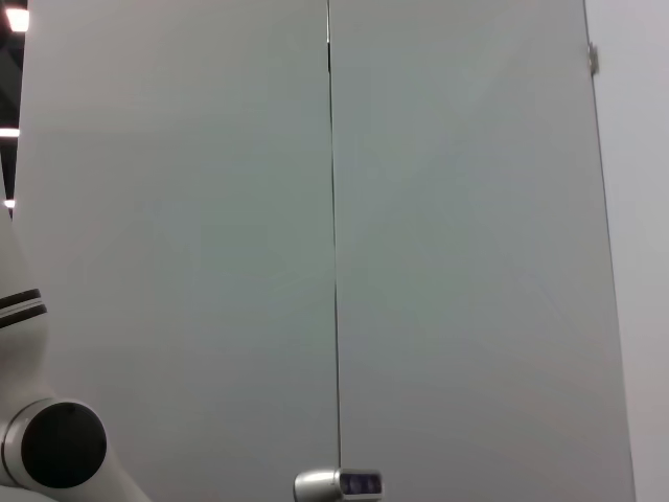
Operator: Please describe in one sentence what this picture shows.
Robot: The picture shows two tall, plain grey panels meeting at a narrow vertical seam, with part of a white robot arm at the left and a small silvery device at the bottom edge.
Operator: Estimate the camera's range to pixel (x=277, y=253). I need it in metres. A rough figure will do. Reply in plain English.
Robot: The camera sees pixel (x=277, y=253) at a depth of 0.81 meters.
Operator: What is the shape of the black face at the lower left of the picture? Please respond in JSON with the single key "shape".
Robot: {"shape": "round"}
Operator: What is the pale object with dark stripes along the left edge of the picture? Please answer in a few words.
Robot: Part of a robot arm
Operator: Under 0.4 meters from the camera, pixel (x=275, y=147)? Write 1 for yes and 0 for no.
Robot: 0
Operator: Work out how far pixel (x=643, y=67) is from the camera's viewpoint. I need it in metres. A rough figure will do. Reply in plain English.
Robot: Pixel (x=643, y=67) appears at a camera distance of 0.87 meters.
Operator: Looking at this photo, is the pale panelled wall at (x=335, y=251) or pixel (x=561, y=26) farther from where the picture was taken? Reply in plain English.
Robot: Comparing pixel (x=561, y=26) and the pale panelled wall at (x=335, y=251), the more distant object is pixel (x=561, y=26).
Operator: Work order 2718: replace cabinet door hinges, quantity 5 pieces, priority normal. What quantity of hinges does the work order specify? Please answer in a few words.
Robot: 5 pieces
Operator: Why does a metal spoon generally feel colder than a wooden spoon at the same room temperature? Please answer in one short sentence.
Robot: Metal conducts heat away from the hand faster than wood does.
